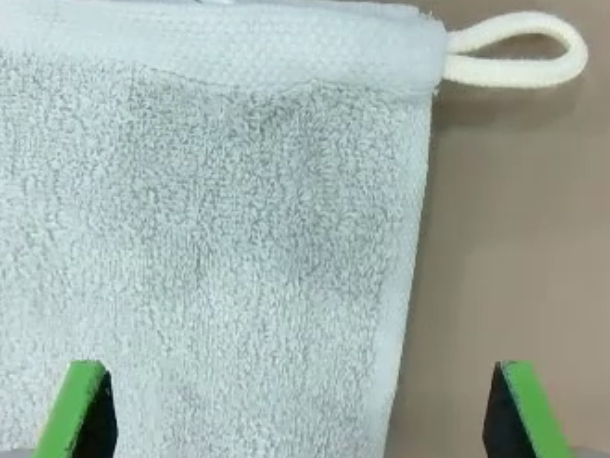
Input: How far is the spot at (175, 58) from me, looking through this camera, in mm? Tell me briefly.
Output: Measured from the camera, the spot at (175, 58) is 160mm away.
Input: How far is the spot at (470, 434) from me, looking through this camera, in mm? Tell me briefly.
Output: Measured from the camera, the spot at (470, 434) is 191mm away.
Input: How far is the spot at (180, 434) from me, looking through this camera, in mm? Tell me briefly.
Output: Measured from the camera, the spot at (180, 434) is 200mm away.
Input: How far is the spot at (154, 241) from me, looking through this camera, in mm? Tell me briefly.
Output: Measured from the camera, the spot at (154, 241) is 180mm away.
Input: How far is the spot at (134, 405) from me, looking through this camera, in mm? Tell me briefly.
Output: Measured from the camera, the spot at (134, 405) is 197mm away.
